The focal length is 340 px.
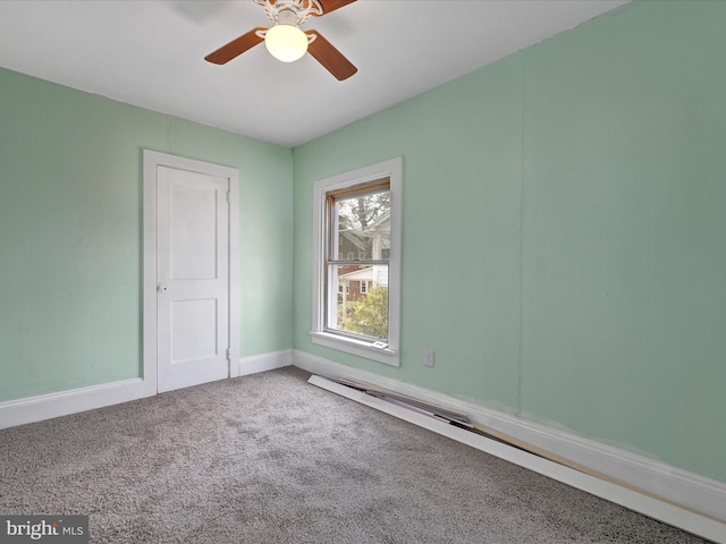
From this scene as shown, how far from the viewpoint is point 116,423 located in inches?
95.5

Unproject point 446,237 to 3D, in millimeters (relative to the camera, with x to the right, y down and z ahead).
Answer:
(610, -253, 2520)

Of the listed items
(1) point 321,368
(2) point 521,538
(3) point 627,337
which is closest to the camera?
(2) point 521,538

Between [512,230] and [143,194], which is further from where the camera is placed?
[143,194]

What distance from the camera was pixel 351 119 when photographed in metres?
3.15

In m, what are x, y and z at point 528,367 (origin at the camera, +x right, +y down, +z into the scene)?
(1.02, 0.59, 2.12)

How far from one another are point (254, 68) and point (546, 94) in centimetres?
186

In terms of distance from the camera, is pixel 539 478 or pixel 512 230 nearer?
pixel 539 478

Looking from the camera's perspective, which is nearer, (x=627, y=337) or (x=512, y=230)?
(x=627, y=337)

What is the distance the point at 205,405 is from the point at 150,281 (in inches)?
45.1

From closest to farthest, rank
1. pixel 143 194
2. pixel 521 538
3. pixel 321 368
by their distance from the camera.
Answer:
pixel 521 538 → pixel 143 194 → pixel 321 368

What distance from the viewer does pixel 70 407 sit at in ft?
8.43

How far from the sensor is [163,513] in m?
1.53

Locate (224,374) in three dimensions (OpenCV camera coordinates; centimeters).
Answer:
(-137, 101, 340)

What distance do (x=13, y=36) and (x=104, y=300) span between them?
1.76 m

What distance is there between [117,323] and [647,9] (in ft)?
13.0

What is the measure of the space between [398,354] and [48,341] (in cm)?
260

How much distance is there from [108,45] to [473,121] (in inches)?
92.4

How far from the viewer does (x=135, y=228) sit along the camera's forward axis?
2875 mm

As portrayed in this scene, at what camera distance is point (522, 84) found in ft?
7.04

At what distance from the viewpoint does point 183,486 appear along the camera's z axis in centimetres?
173

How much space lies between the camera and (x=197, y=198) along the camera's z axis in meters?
3.22

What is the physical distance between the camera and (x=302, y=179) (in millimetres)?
3809
